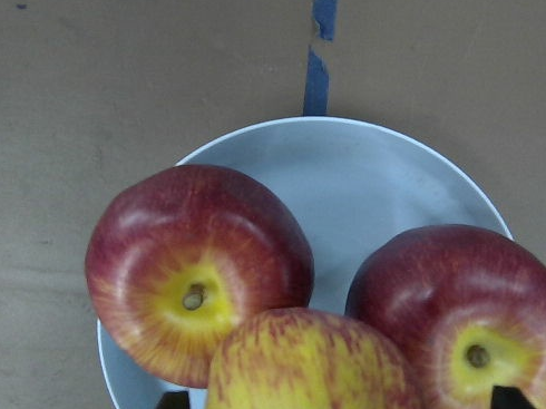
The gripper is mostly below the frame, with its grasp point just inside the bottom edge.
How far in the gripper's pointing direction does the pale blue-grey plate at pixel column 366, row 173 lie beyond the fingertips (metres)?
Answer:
About 0.065 metres.
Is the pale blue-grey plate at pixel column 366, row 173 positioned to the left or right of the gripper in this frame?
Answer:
Right.
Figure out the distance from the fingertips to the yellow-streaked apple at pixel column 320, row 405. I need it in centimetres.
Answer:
About 4.9 centimetres.
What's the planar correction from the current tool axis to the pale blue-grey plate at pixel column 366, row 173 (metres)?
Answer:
Right 0.016 metres and up 0.069 metres.
